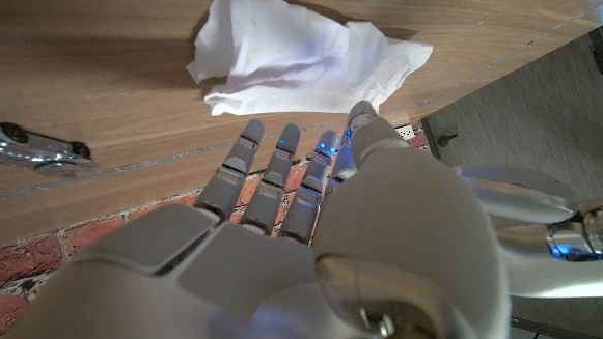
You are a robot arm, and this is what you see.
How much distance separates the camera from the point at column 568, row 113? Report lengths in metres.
1.308 m, roughly.

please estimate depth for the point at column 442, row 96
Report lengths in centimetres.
Depth: 55.5 cm.

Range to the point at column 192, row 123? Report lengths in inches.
Approximately 9.1 in.

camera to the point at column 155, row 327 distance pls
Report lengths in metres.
It's roughly 0.046 m from the lens.

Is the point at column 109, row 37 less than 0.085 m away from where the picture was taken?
No.

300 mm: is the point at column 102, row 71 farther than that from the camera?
No.

